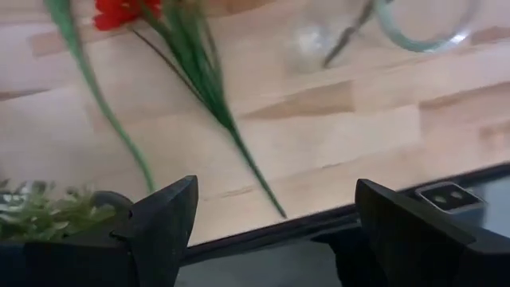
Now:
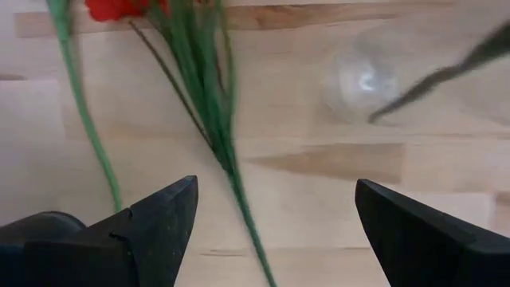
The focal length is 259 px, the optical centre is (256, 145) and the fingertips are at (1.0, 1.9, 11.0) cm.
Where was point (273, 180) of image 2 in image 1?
[264, 127]
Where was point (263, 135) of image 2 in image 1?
[250, 95]
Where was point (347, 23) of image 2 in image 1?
out of view
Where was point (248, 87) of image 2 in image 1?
[230, 61]
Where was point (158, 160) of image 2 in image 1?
[173, 133]
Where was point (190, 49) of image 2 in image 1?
[184, 38]
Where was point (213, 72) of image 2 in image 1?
[202, 54]
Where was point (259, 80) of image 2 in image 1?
[237, 53]
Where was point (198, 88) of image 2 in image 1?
[195, 69]
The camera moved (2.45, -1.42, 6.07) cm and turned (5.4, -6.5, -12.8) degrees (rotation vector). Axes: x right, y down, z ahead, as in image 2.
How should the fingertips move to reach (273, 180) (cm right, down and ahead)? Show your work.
In image 1: (264, 127)
Lens distortion: small
Corrected for the turn = (264, 127) rotated by (-5.4, 6.5, 12.8) degrees = (294, 157)
Parallax in y = 157 - 180 = -23 px
Pixels from centre = 157 - 145 = 12 px
Depth = (focal length * move down - pixels from centre * move ahead) / parallax = (259 * (-1.42) - 12 * 6.07) / (-23) = (-367.78 - 72.84) / (-23) = -440.62 / (-23) = 19.2 cm
Right of the camera = (x - centre x) * depth / focal length = (273 - 256) * 19.2 / 259 = 1.3 cm
Down from the camera = (y - centre y) * depth / focal length = (180 - 145) * 19.2 / 259 = 2.6 cm
Offset = (right, down, depth) - fingertips = (1.3, 2.6, 19.2) - (1.0, 1.9, 11.0) = (0.3, 0.7, 8.2) cm
Between the fingers? no
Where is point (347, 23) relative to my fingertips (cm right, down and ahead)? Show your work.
In image 1: out of view, so can't triangulate
Depth by eye ~ 17.3 cm
Right of the camera = (x - centre x) * depth / focal length = (347 - 256) * 17.3 / 259 = 6.1 cm
Down from the camera = (y - centre y) * depth / focal length = (23 - 145) * 17.3 / 259 = -8.1 cm
Offset = (right, down, depth) - fingertips = (6.1, -8.1, 17.3) - (1.0, 1.9, 11.0) = (5.1, -10.0, 6.3) cm
Between the fingers? no
